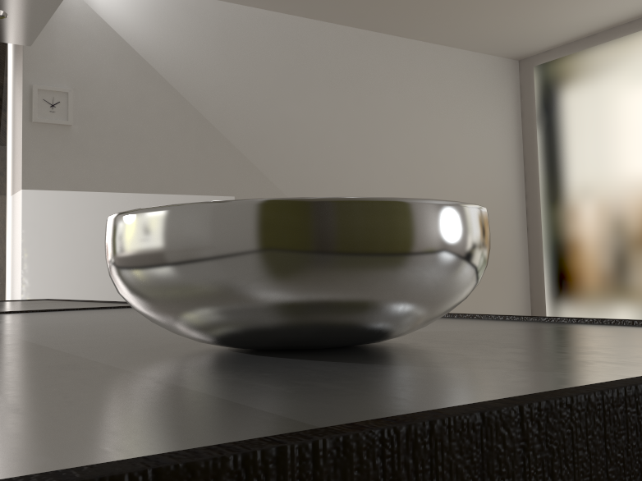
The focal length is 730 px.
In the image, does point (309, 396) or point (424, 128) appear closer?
point (309, 396)

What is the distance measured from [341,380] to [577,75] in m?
4.93

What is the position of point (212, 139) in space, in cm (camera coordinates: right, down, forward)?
(-59, -56, 398)

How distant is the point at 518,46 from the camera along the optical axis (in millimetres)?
4982

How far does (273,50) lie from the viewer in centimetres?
422

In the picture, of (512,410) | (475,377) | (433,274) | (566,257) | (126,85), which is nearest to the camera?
(512,410)

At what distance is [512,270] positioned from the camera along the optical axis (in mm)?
5150

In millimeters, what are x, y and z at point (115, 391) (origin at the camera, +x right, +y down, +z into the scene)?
(-104, 76, 373)

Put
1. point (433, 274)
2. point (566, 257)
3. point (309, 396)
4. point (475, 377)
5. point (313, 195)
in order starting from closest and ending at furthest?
point (309, 396) → point (475, 377) → point (433, 274) → point (313, 195) → point (566, 257)

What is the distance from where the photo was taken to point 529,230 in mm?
5234

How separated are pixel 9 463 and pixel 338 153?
424 cm

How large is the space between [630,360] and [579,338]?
0.15 metres

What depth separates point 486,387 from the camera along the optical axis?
13.6 inches

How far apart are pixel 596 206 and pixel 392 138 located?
1.42 meters

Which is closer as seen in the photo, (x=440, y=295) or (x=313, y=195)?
(x=440, y=295)

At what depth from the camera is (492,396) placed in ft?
1.05

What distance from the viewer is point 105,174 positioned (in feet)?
12.0

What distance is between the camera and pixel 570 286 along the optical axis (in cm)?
491

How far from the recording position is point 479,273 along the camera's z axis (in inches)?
21.7

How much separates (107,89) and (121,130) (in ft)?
0.71

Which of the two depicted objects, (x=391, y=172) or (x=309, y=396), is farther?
(x=391, y=172)

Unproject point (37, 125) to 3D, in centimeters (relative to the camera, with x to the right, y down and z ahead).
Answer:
(-136, -55, 351)

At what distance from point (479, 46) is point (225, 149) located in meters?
2.05
